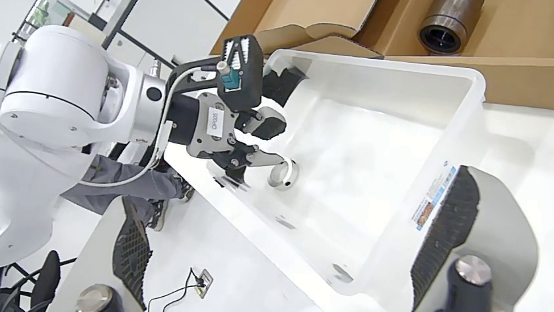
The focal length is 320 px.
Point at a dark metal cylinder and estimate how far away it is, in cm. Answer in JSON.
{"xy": [451, 18], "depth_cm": 33.7}
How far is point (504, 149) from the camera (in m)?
0.288
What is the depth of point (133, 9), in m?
1.336
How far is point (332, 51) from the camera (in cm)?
37.6
